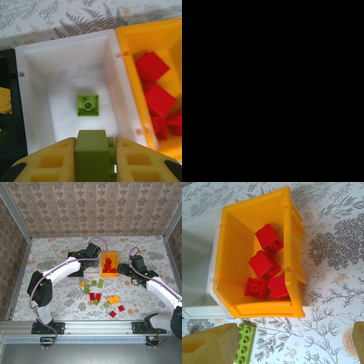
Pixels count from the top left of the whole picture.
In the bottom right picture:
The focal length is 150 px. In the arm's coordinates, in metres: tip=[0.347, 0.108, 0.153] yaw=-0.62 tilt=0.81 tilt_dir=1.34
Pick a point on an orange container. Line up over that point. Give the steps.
Orange container: pixel (293, 258)
Going straight down, the gripper lands at: (330, 322)
Error right in the image ~ -0.028 m
Error up in the image ~ 0.081 m
Image right, in the arm's axes = (cos(yaw), sin(yaw)) = (cos(-0.62), sin(-0.62)) = (0.814, -0.581)
Image up, in the arm's axes = (-sin(yaw), cos(yaw)) = (0.581, 0.814)
Move = error right * image right + error up * image up = -0.028 * (0.814, -0.581) + 0.081 * (0.581, 0.814) = (0.024, 0.082) m
New position = tip + move = (0.347, 0.108) + (0.024, 0.082) = (0.371, 0.190) m
Length of the move = sqrt(0.024**2 + 0.082**2) = 0.085 m
Lined up before the move (within 0.02 m)? 0.085 >= 0.02, so no
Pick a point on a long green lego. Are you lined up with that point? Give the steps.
Long green lego: pixel (246, 343)
Going straight down, the gripper lands at: (330, 322)
Error right in the image ~ -0.137 m
Error up in the image ~ -0.032 m
Image right, in the arm's axes = (cos(yaw), sin(yaw)) = (cos(-0.62), sin(-0.62)) = (0.814, -0.581)
Image up, in the arm's axes = (-sin(yaw), cos(yaw)) = (0.581, 0.814)
Move = error right * image right + error up * image up = -0.137 * (0.814, -0.581) + (-0.032) * (0.581, 0.814) = (-0.130, 0.054) m
New position = tip + move = (0.347, 0.108) + (-0.130, 0.054) = (0.217, 0.162) m
Length of the move = sqrt((-0.130)**2 + 0.054**2) = 0.141 m
Lined up (within 0.02 m)? 0.141 >= 0.02, so no
